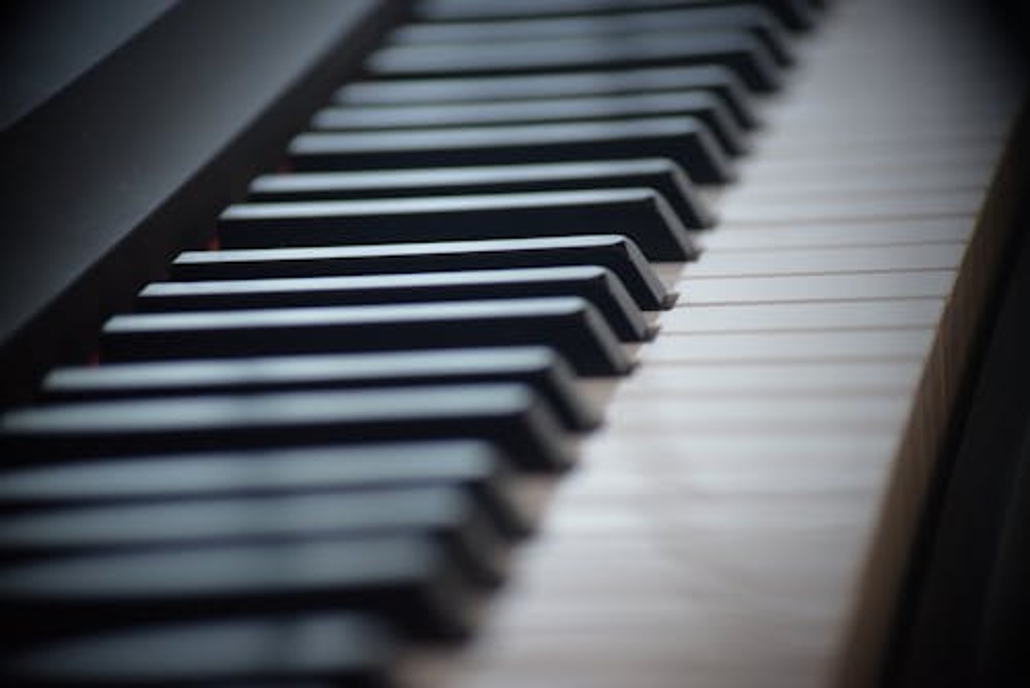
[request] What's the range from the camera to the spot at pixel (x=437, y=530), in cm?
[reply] About 41.7 cm
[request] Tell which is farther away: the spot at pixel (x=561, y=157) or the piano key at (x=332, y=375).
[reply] The spot at pixel (x=561, y=157)
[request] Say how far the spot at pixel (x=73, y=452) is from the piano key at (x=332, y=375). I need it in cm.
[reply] About 4.5 cm
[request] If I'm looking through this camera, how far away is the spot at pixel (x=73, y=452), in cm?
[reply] About 46.0 cm
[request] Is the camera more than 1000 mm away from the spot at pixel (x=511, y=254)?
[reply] Nope
